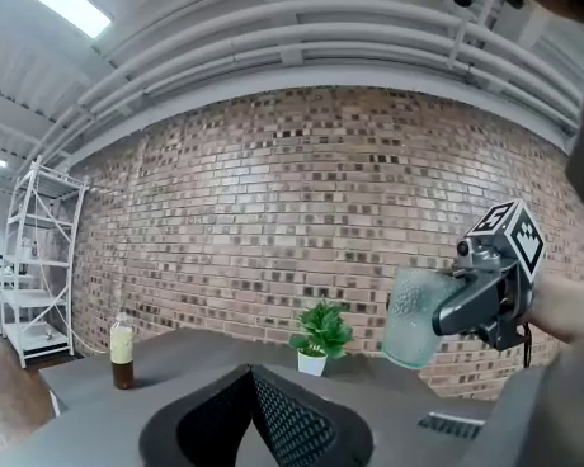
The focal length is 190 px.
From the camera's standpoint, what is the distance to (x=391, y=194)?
97.4 centimetres

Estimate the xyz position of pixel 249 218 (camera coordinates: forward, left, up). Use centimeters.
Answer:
(102.2, 22.6, 8.2)

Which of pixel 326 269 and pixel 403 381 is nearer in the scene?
pixel 403 381

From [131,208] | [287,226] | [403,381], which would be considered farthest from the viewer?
[131,208]

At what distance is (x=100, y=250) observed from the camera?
44.32 inches

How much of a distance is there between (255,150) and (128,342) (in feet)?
3.690

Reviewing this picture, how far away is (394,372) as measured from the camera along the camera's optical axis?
635mm

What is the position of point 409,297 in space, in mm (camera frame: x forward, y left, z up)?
(168, -114, -56)

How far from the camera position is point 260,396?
0.072 m

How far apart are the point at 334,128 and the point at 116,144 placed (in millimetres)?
1997

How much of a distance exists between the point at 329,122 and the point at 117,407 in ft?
4.977

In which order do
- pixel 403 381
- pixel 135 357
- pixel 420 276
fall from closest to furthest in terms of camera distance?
pixel 420 276 → pixel 135 357 → pixel 403 381

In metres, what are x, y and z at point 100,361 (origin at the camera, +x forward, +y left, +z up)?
(0.349, 0.623, -0.408)

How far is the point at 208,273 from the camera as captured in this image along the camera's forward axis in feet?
3.205

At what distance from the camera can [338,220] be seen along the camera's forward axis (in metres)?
0.972

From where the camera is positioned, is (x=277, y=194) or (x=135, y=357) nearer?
(x=135, y=357)

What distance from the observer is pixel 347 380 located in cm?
57.1

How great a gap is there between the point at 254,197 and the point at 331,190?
40.9 cm

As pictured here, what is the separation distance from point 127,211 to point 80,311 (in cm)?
114.4

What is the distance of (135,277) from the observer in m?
1.027

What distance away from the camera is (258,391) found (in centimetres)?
7.5

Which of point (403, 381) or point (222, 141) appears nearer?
point (403, 381)

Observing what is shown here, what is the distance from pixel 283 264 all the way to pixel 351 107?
1040 mm
